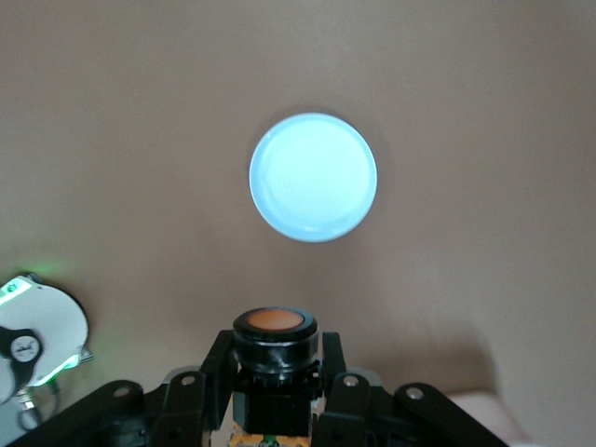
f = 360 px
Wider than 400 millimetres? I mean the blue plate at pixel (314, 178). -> no
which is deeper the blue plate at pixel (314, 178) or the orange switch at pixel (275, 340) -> blue plate
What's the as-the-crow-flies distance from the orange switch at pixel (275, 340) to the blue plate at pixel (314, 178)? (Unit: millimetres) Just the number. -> 419
